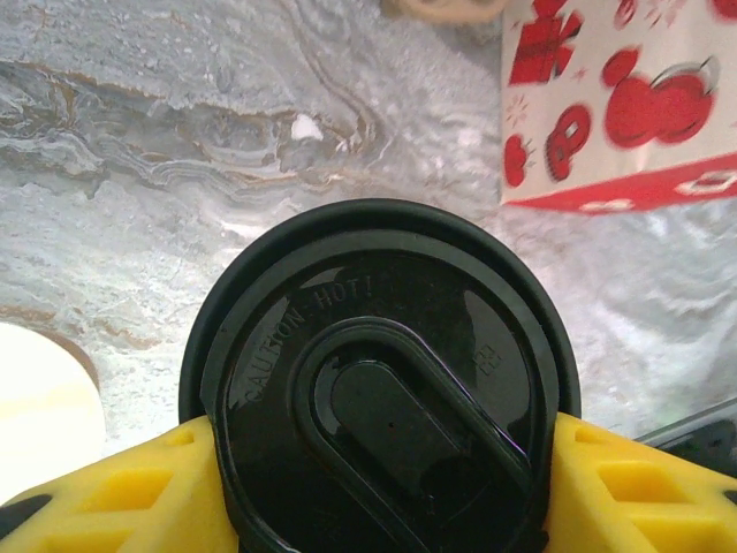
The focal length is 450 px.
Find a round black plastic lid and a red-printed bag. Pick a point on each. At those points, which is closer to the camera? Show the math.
Round black plastic lid: at (380, 369), depth ≈ 8.4 cm
Red-printed bag: at (620, 114), depth ≈ 26.9 cm
Depths: 8.4 < 26.9
Closer to the camera: round black plastic lid
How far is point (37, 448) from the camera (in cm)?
22.5
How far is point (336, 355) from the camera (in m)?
0.09
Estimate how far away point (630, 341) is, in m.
0.43
